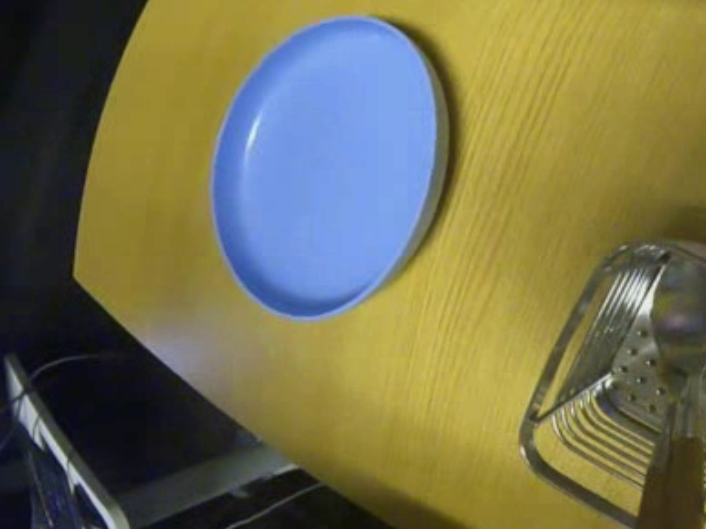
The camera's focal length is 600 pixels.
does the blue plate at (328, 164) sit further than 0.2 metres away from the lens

yes

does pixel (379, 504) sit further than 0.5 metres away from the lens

no

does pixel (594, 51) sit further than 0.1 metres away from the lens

yes

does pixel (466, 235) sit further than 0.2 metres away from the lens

yes

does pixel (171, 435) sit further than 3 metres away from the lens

no

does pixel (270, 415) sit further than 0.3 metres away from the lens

yes

